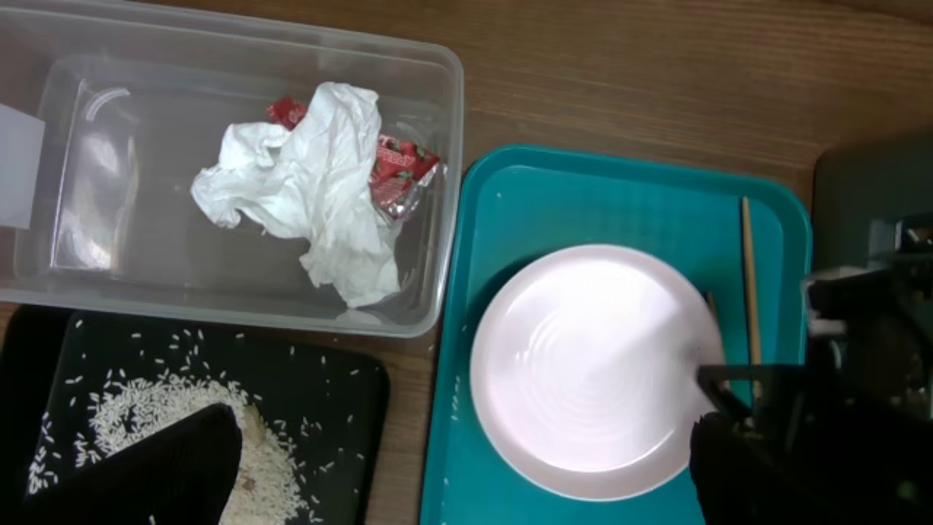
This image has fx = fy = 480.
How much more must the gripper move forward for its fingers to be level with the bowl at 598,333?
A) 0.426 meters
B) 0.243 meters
B
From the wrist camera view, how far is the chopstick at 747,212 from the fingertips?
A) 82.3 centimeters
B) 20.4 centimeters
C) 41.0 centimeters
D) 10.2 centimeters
C
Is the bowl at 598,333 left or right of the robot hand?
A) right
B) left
A
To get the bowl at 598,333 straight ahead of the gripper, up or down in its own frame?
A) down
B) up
A
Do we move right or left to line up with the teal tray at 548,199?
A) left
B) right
B
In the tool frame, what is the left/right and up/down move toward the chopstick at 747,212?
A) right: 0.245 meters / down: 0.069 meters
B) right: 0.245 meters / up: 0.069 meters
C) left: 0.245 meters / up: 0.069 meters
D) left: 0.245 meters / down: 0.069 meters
A
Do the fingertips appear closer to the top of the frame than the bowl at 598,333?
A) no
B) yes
A
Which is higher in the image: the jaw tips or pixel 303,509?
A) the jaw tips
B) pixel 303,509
A
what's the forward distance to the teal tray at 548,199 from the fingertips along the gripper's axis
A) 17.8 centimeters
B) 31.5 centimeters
B
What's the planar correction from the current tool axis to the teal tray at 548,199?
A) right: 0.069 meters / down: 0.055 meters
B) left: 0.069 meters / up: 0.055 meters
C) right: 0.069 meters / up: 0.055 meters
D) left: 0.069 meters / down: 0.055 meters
A
